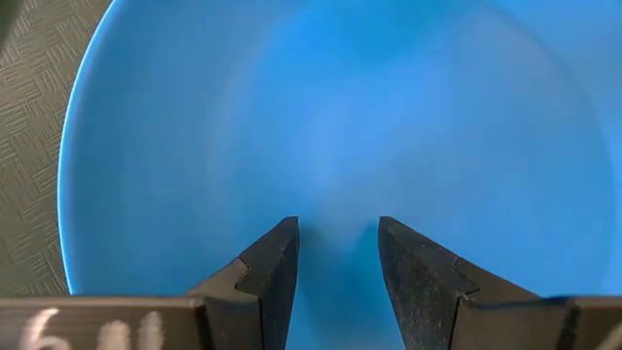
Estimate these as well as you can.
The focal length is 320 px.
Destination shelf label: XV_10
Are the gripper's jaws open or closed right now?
Open
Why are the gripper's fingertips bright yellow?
They aren't yellow; they're black.
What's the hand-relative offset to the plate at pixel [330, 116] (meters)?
left 0.004 meters, up 0.036 meters, forward 0.025 meters
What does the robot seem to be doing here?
Reaching toward a round blue object
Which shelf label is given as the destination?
XV_10
